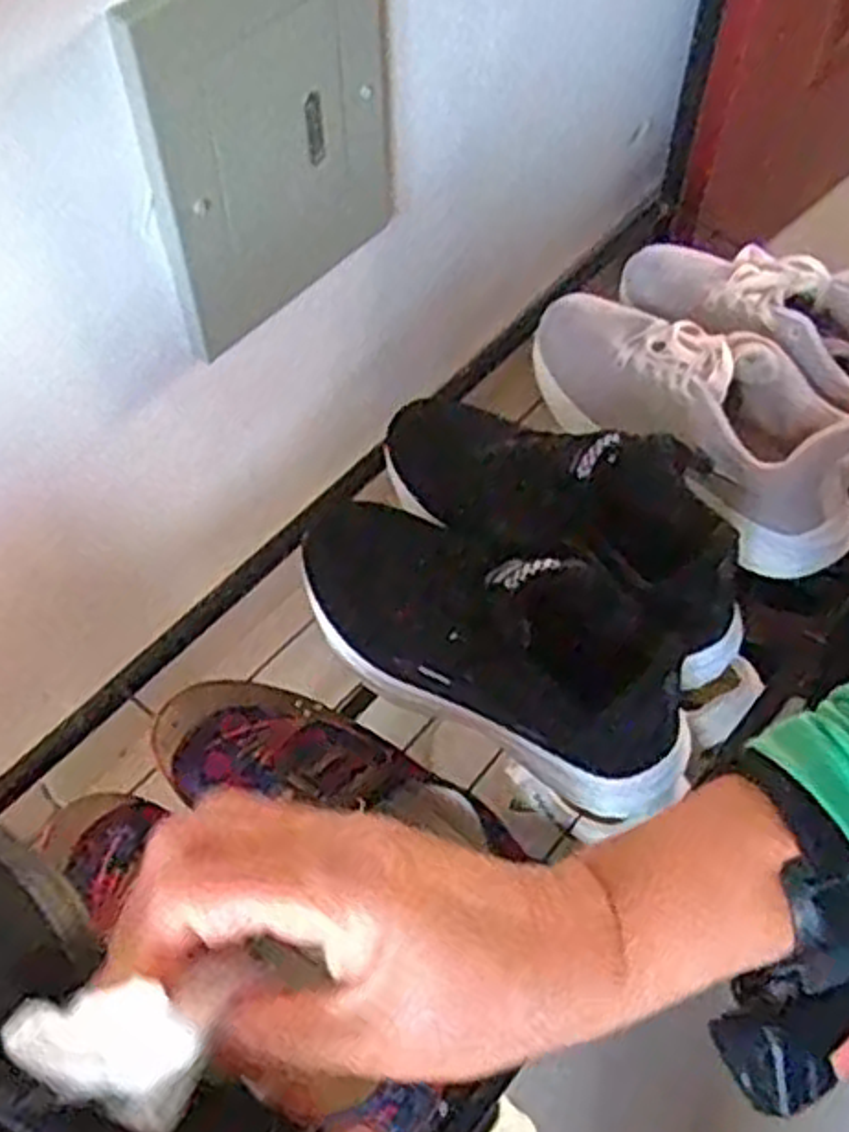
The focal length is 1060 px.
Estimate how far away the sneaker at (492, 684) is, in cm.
57.4
